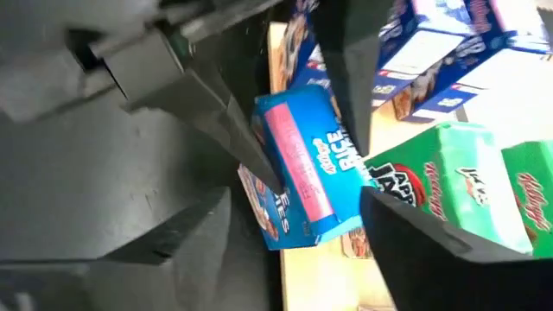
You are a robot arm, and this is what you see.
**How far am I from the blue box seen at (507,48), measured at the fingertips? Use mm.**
Distance is 197 mm.

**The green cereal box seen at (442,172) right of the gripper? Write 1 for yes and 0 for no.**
1

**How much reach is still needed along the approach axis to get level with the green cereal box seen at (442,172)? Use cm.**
4.1 cm ahead.

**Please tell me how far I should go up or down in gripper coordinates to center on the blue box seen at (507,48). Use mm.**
It's 57 mm up in the gripper's frame.

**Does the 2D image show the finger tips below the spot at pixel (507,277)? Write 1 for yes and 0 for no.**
0.

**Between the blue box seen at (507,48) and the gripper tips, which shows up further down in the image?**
In the image, the gripper tips appear further down.

